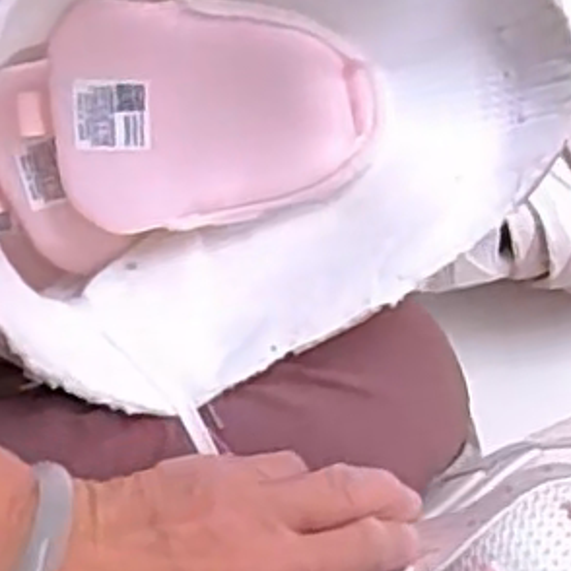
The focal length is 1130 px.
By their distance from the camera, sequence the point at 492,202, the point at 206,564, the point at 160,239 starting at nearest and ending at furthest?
1. the point at 206,564
2. the point at 492,202
3. the point at 160,239

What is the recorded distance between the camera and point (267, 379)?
1.228 feet

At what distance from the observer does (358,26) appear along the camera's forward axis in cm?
38.0

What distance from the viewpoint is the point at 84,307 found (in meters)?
0.404

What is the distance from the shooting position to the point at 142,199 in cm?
39.9

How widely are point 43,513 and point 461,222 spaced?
6.22 inches

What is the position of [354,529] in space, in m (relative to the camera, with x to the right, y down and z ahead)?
(0.021, 0.075, 0.346)

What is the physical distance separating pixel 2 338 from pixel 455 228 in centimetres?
14.5

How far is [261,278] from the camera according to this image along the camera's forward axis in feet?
1.280

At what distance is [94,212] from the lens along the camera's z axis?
40.3 cm

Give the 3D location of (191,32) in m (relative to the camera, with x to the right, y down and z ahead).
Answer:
(-0.031, -0.085, 0.381)

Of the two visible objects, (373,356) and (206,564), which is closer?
(206,564)

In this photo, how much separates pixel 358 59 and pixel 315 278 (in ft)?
0.255

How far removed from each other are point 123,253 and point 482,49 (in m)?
0.150

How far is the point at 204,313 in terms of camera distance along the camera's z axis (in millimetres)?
388

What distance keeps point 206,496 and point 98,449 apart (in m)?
0.055

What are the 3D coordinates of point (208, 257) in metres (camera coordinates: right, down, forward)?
(-0.027, -0.010, 0.404)

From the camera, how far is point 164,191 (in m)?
0.399

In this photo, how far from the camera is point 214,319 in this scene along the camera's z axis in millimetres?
385

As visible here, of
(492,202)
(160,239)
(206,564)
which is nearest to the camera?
(206,564)

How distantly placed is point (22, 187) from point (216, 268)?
82 millimetres
